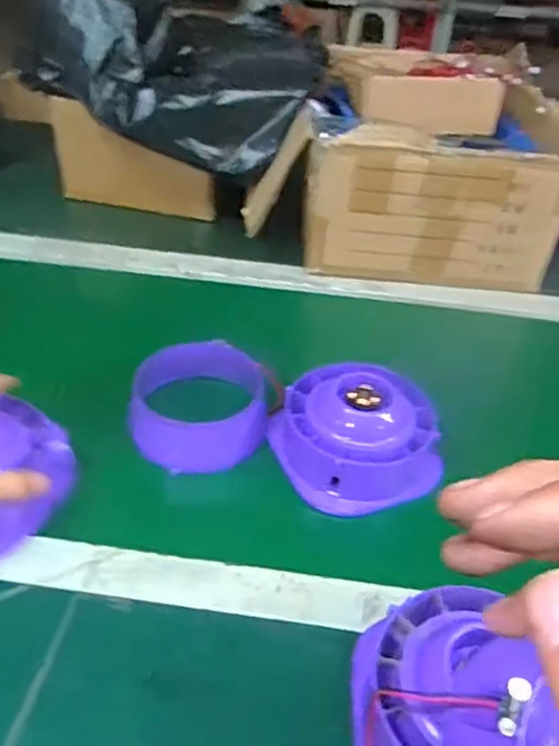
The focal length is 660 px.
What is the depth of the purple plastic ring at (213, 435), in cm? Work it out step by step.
Opposite edges: (127, 409), (269, 409)
True size ≈ 12.9 cm
Size in the image = 269 − 127 = 142 px
Depth = focal length × true size ÷ size in the image = 660 × 12.9 ÷ 142 = 60.0 cm
